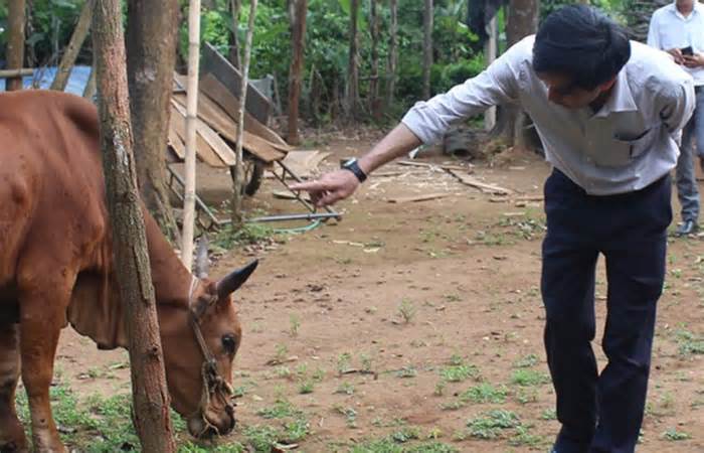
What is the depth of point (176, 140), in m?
11.055
